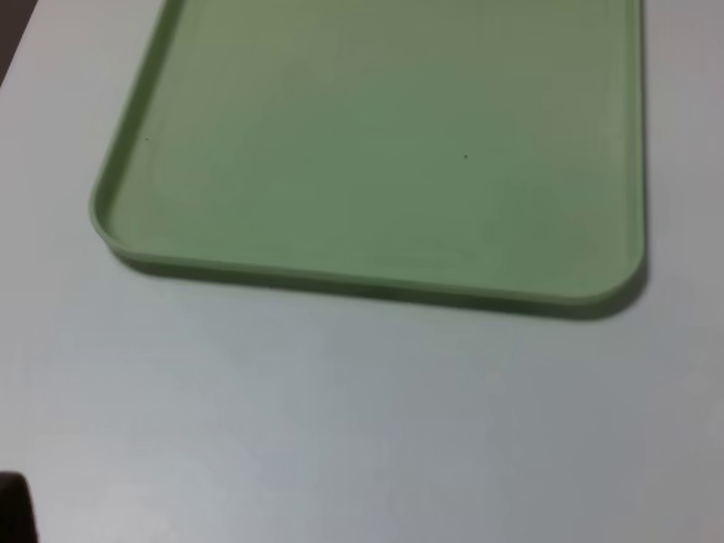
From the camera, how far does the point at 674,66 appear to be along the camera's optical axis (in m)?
0.49

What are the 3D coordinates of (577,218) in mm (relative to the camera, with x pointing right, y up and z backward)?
(105, 26, -436)

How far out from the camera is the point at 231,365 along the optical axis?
399 millimetres

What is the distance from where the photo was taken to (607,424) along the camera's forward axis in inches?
14.89

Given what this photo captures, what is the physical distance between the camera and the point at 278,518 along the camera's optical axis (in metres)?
0.36

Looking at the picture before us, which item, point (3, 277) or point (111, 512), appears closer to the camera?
point (111, 512)

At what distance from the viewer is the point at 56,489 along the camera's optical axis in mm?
369

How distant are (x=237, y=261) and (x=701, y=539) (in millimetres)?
231

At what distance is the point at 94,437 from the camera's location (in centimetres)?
38.1

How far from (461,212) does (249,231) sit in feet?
0.34

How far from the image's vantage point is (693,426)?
0.38m

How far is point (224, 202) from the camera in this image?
44.8 centimetres

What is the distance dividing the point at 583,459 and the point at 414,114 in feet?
0.67

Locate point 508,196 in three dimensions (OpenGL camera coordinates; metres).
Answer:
(0.072, 0.037, -0.445)

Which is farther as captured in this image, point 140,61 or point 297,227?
point 140,61

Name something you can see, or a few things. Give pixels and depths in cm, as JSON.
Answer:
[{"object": "tray", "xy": [380, 114], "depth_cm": 47.8}]

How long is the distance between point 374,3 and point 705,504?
32.6 centimetres
